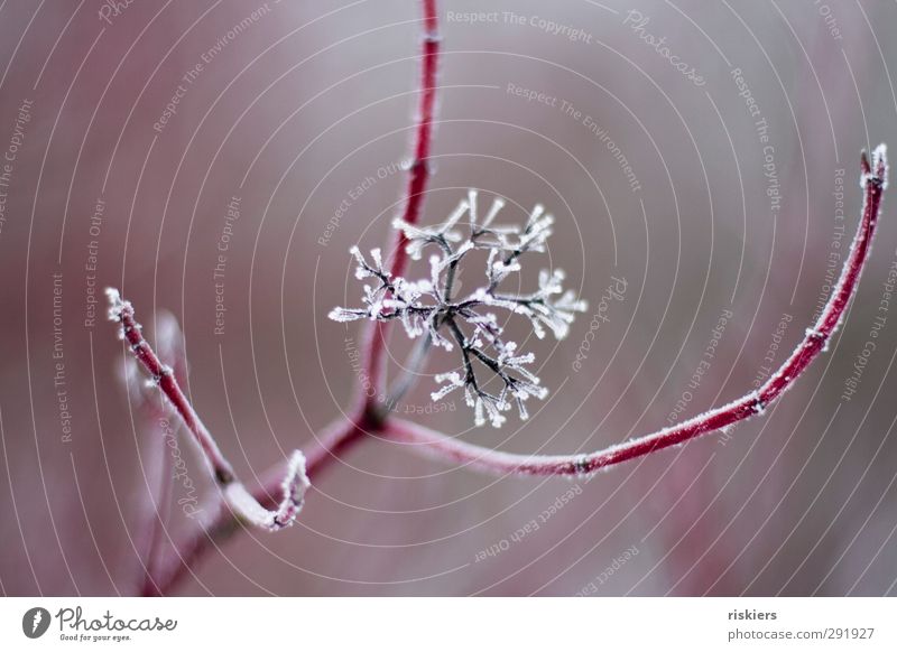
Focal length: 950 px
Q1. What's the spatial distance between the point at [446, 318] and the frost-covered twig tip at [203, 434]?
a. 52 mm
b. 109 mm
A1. a

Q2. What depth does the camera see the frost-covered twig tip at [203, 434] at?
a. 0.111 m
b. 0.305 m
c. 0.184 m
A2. c

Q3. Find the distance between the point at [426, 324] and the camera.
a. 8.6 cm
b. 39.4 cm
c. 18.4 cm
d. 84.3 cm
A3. c

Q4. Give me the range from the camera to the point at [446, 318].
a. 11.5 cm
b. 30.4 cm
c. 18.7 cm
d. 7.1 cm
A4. c

